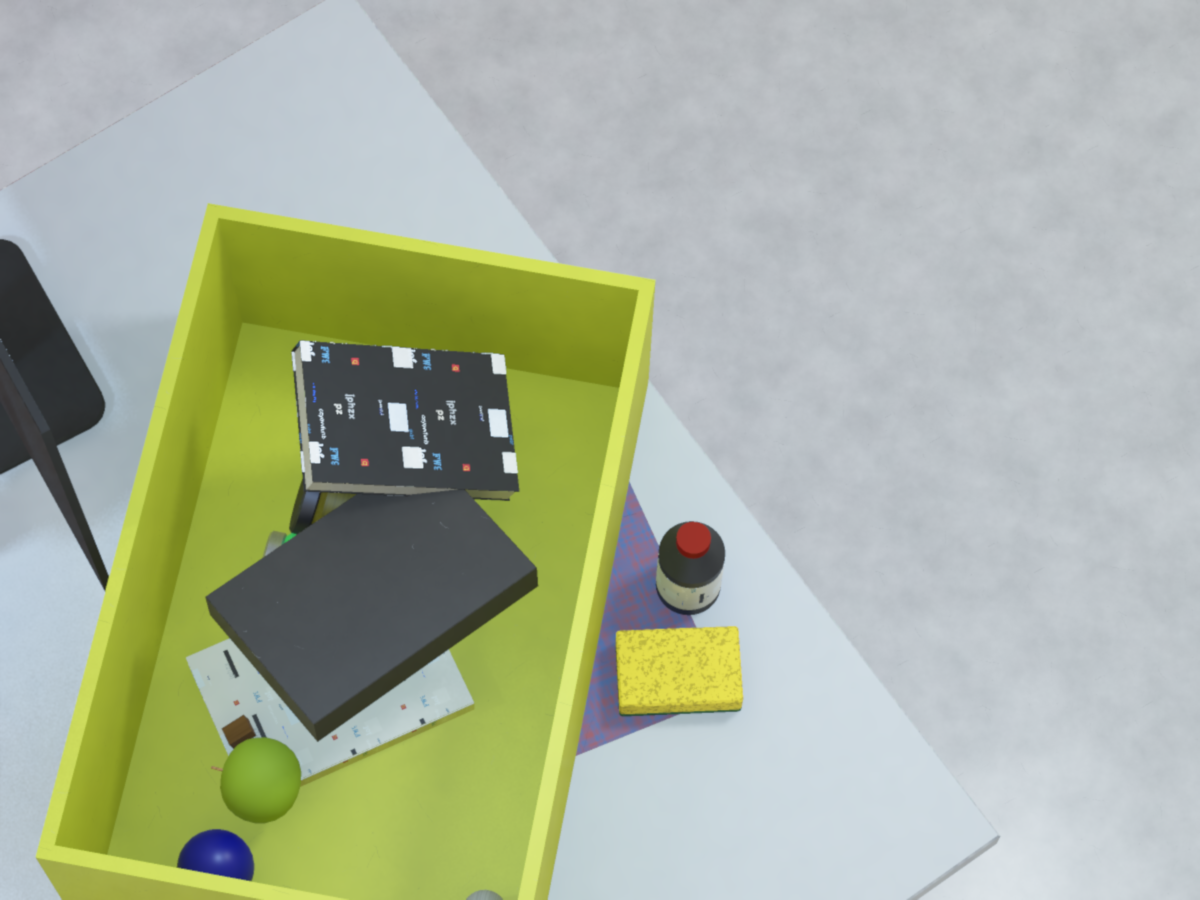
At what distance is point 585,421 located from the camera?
279.1 centimetres

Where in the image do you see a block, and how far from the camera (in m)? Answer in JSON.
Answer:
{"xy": [238, 731], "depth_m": 2.635}

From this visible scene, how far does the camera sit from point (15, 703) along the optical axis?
268.2cm

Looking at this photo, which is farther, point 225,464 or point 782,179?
point 782,179

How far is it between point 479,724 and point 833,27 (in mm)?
1392

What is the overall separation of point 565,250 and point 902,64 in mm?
495

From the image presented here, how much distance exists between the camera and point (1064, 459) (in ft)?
11.608

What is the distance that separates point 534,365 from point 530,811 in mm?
425

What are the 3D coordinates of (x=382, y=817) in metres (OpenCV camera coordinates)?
(-0.192, 0.325, 2.643)

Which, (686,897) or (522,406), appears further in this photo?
(522,406)

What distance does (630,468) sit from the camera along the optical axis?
275.2 centimetres

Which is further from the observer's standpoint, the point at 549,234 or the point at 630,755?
the point at 549,234

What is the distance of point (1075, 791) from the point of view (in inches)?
133.16

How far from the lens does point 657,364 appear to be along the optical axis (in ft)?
11.741

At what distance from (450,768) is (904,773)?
0.404m

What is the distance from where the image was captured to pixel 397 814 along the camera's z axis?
8.675ft

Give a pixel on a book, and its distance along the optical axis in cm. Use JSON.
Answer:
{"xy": [403, 421], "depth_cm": 258.4}

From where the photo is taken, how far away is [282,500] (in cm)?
275.7

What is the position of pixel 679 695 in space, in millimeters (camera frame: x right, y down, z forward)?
(71, 218, 2660)
